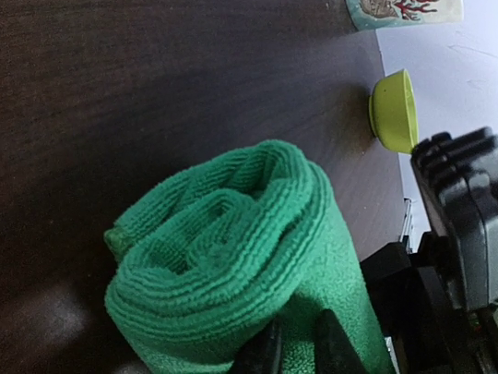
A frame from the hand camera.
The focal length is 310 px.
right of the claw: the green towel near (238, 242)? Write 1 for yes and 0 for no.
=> 0
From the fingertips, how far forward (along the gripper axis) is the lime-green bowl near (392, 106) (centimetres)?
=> 27.9
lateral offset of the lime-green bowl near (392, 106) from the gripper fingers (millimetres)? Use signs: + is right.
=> 110
